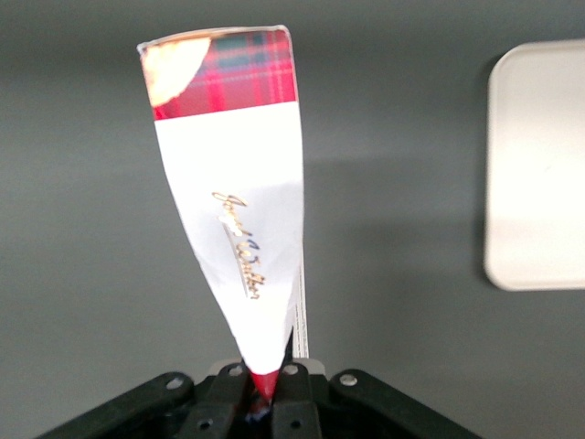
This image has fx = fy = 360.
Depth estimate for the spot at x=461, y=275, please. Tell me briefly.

The spot at x=461, y=275 sits about 419 mm away.

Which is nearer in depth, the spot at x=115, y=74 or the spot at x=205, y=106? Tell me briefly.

I'd say the spot at x=205, y=106.

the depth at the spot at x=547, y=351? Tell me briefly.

Estimated at 428 mm.

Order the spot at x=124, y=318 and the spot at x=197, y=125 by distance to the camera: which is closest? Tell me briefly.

The spot at x=197, y=125 sits closer.

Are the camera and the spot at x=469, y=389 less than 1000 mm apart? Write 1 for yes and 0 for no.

1

